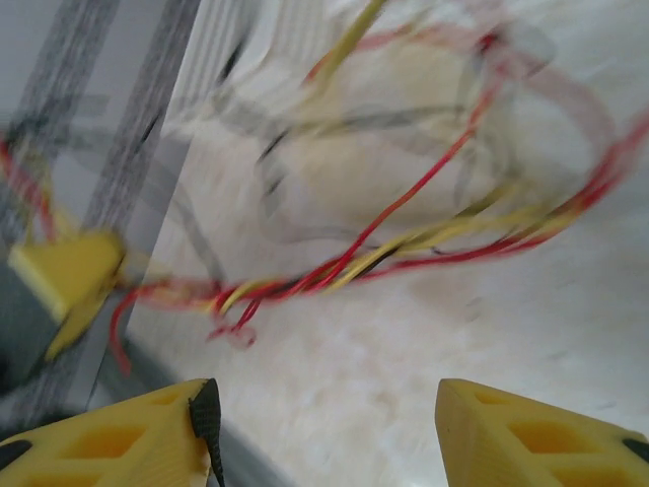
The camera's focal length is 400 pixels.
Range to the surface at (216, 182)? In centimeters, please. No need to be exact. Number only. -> 56
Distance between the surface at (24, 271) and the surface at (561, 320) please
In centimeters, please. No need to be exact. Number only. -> 25
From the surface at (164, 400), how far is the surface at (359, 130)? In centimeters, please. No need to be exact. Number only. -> 32
